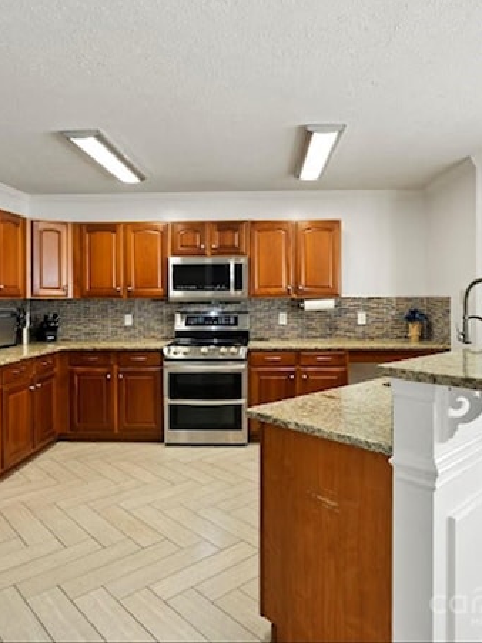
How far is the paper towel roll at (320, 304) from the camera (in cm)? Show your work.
Endpoints: (300, 306), (335, 304)
Physical size ~ 35.5 cm
Size in pixels = sqrt((335 - 300)**2 + (306 - 304)**2) = 35 px
Focal length ~ 460 px
Distance from the camera = focal length * physical size / size in pixels = 460 * 35.5 / 35 = 466.6 cm
